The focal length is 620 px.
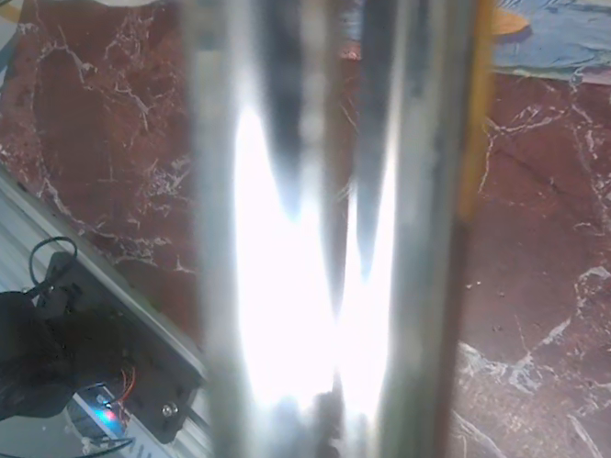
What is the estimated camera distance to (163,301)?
0.54 meters

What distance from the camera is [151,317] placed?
21.68 inches

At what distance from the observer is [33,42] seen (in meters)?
0.62

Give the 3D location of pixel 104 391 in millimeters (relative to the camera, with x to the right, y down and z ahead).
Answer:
(-187, 143, 577)

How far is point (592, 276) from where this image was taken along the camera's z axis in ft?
1.18

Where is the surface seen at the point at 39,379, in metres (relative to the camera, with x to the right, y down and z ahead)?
(-0.194, 0.104, 0.454)

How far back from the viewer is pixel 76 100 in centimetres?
58.7

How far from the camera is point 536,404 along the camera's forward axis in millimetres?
380

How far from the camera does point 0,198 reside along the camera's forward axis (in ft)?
2.15

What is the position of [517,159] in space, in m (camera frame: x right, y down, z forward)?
(0.131, -0.039, 0.379)

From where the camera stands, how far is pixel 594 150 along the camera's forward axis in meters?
0.36

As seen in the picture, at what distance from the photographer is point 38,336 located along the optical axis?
0.47 metres
